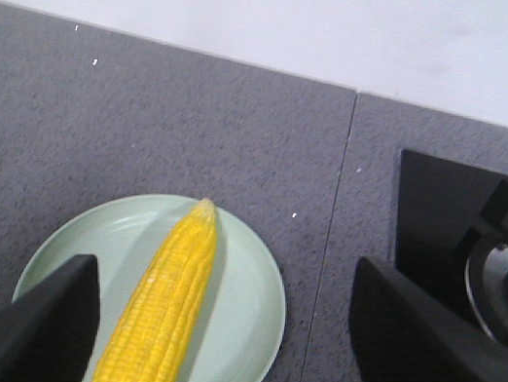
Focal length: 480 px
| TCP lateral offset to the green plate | right: 0.8 centimetres |
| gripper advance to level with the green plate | 19.2 centimetres |
